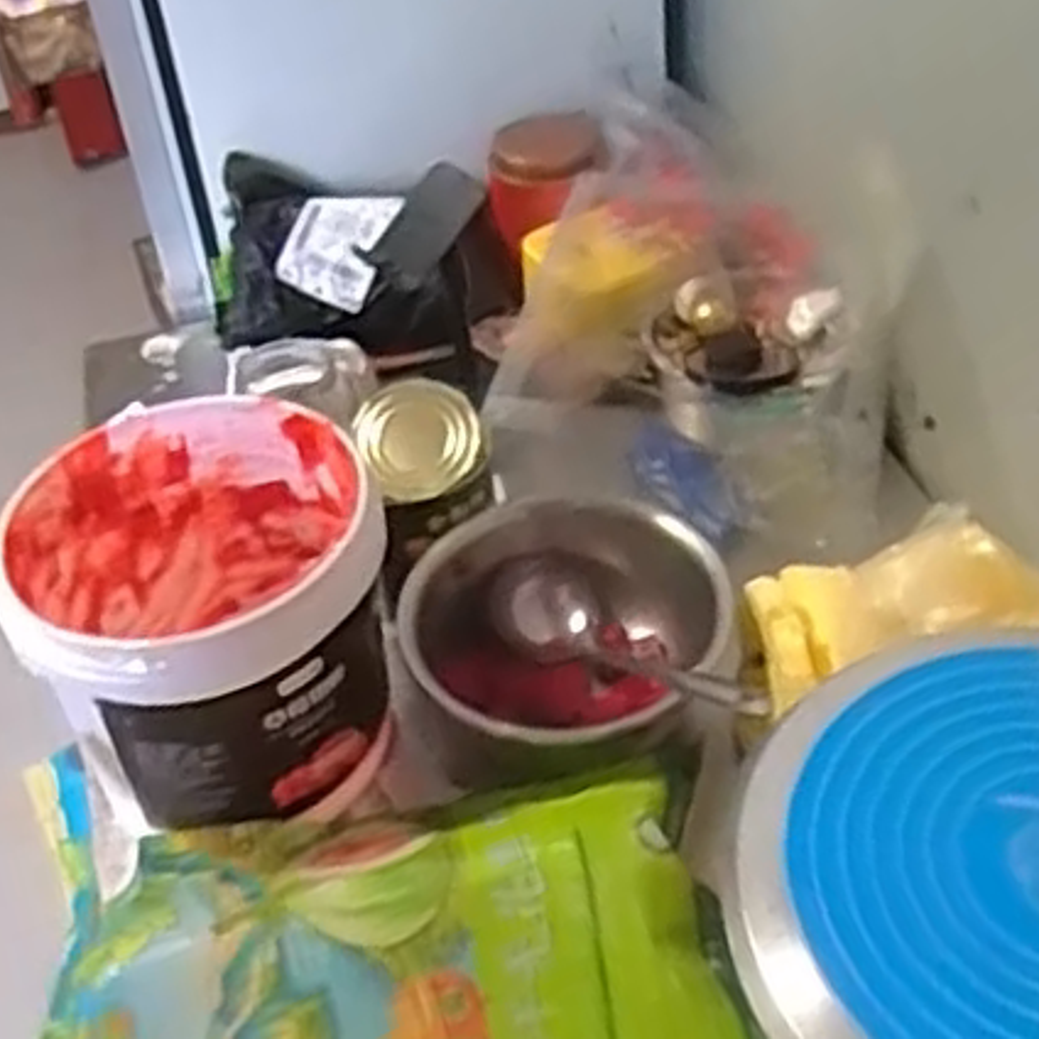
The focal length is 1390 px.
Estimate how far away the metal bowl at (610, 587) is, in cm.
85.5
